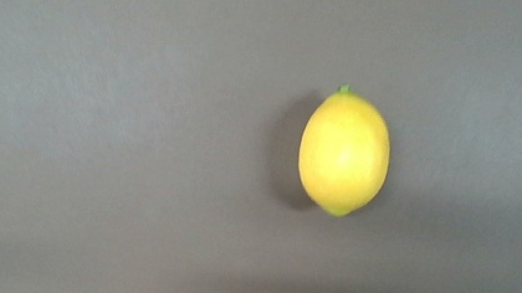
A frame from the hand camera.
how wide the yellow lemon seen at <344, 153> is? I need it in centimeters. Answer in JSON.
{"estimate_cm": 7.1}

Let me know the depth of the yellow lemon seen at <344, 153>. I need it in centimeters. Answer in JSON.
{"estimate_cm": 33.9}

